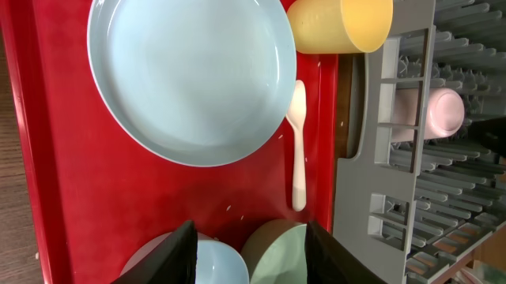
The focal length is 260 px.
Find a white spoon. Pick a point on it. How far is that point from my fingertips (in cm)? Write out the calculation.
Where the fingertips would meet: pixel (250, 233), depth ≈ 9.5 cm
White spoon: pixel (296, 115), depth ≈ 28.9 cm
Ahead = object depth - fingertip depth = 28.9 - 9.5 = 19.4 cm
Right of the fingertips ≈ 4.9 cm
Down from the fingertips ≈ -6.4 cm
Straight-line distance = sqrt(ahead^2 + right^2 + down^2) = sqrt(19.4^2 + 4.9^2 + (-6.4)^2) = 21.0 cm
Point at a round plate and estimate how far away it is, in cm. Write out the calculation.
Pixel: (194, 61)
Edge pixels: (96, 83), (294, 83)
Size in the image = 294 - 96 = 198 px
True size ≈ 17.7 cm
Depth = focal length * true size / size in the image = 260 * 17.7 / 198 = 23.2 cm
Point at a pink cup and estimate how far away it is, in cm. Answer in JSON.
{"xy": [445, 107], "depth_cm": 28.5}
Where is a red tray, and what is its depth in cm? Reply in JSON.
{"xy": [115, 196], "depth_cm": 21.0}
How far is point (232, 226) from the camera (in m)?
0.28
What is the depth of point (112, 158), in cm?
20.5
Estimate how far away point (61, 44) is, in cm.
17.8
